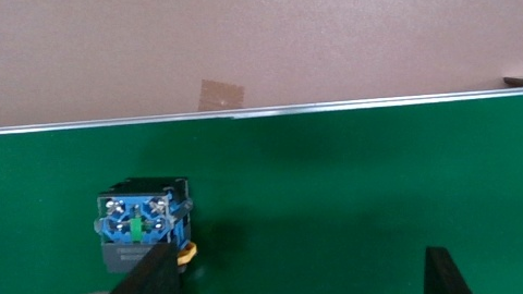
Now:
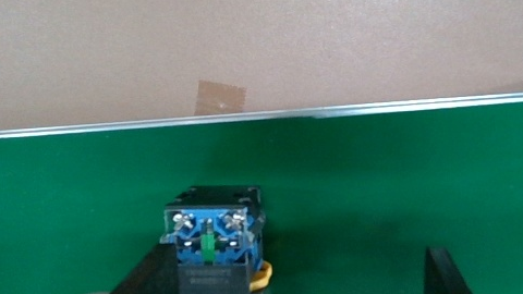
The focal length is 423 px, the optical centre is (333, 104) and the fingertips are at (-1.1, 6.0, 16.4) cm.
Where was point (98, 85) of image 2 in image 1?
[109, 84]
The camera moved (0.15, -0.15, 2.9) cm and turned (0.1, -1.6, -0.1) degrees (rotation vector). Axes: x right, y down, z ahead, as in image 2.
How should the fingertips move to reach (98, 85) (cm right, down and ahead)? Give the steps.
In image 1: (109, 84)
Lens distortion: small
With the camera's turn undone = (109, 84) rotated by (-0.1, 1.6, 0.1) degrees = (124, 85)
Disparity in x = 124 - 98 = 26 px
Pixels from centre = 124 - 333 = -209 px
Depth = (focal length · move right - pixels from centre · move ahead) / disparity = (423 · 0.15 - (-209) · 2.9) / 26 = (63.45 - (-606.1)) / 26 = 669.55 / 26 = 25.8 cm
Right of the camera = (x - centre x) · depth / focal length = (98 - 333) · 25.8 / 423 = -14.3 cm
Down from the camera = (y - centre y) · depth / focal length = (85 - 104) · 25.8 / 423 = -1.2 cm
From the fingertips = (right, down, depth) - fingertips = (-14.3, -1.2, 25.8) - (-1.1, 6.0, 16.4) = (-13.2, -7.2, 9.4) cm
Is that point where the fingertips would close? no
